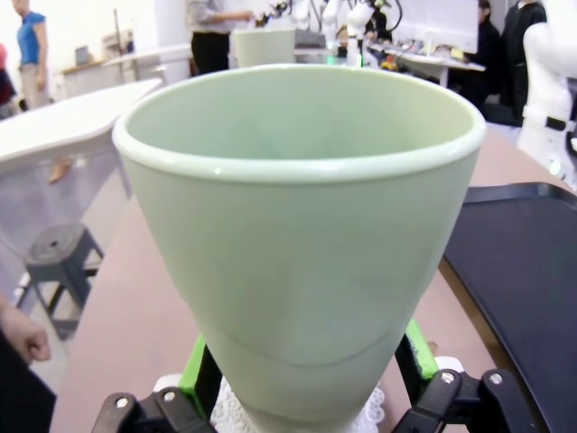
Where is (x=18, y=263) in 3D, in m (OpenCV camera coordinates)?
(-1.675, 0.285, 1.532)

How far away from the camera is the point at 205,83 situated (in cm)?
9.6

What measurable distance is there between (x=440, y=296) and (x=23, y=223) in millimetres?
2733

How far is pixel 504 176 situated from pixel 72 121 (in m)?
0.990

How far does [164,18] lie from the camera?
9.721 feet

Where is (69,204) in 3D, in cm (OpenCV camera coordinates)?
(-167.4, -10.0, 212.5)

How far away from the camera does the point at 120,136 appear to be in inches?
2.38

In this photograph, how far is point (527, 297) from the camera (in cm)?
20.6

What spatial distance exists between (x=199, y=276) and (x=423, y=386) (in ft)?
0.263

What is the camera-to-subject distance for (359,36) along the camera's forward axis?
5.777 ft

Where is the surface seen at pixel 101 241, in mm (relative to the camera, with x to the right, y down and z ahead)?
(-1119, 145, 1750)

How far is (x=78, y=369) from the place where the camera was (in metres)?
0.172

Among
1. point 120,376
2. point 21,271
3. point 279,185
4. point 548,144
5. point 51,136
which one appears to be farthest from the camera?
point 21,271

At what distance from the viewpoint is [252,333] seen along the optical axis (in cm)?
6.8

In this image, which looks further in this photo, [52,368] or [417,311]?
[52,368]

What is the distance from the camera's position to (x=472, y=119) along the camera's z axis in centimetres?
6.4

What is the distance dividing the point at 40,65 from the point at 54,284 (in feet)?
6.672

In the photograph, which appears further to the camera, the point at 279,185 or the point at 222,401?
the point at 222,401

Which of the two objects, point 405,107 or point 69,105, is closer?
point 405,107

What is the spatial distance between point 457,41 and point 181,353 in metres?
2.231

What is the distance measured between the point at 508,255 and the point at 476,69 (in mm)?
2114

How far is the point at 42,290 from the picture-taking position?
125.4 cm

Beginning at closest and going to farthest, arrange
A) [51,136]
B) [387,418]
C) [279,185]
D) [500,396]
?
[279,185] → [500,396] → [387,418] → [51,136]
